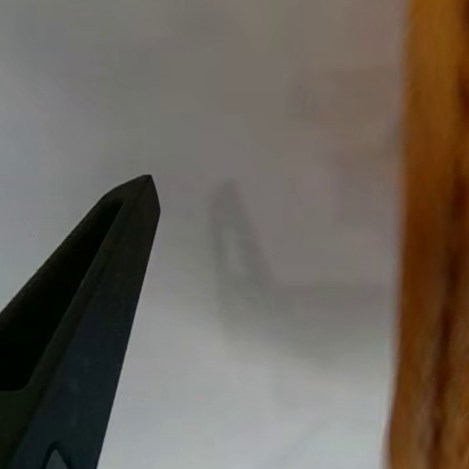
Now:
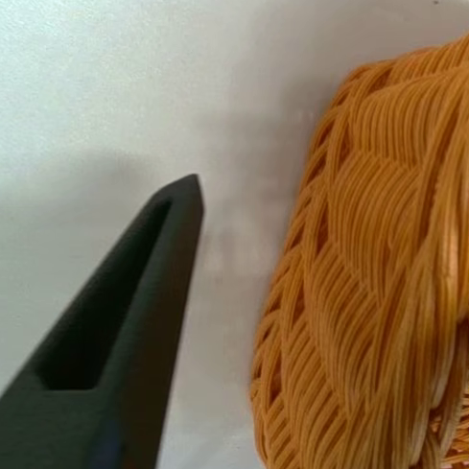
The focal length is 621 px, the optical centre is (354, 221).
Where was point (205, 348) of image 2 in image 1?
out of view
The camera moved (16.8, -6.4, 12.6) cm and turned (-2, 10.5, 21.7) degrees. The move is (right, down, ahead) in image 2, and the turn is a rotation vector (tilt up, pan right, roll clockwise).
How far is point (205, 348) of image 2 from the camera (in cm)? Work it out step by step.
In image 1: out of view, so can't triangulate
Depth ~ 17.4 cm
